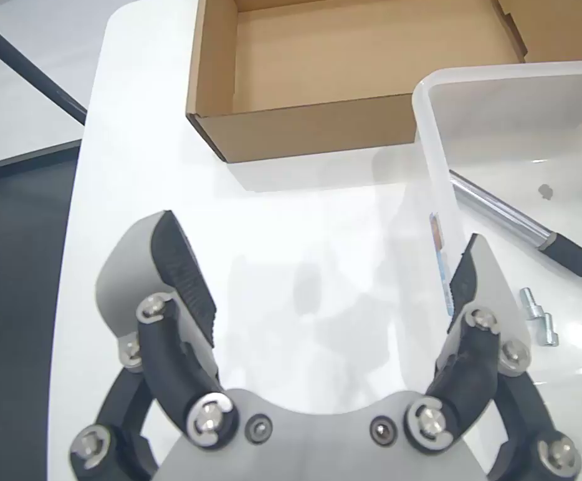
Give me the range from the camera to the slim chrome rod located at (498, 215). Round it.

22 cm

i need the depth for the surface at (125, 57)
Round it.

33 cm

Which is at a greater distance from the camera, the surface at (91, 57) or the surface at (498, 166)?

the surface at (91, 57)

